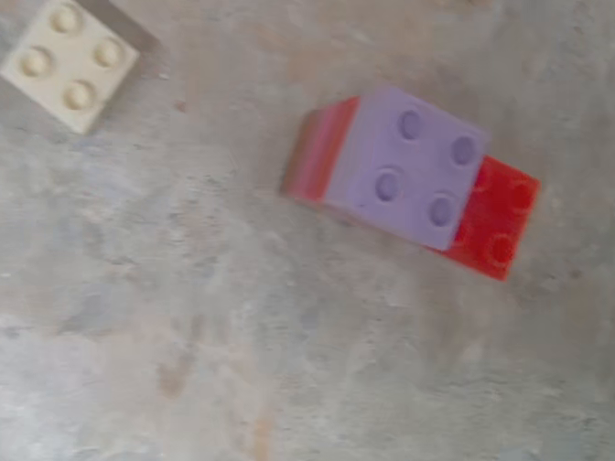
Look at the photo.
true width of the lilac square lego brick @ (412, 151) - 3.7 cm
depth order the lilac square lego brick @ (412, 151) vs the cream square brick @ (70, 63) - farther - The cream square brick
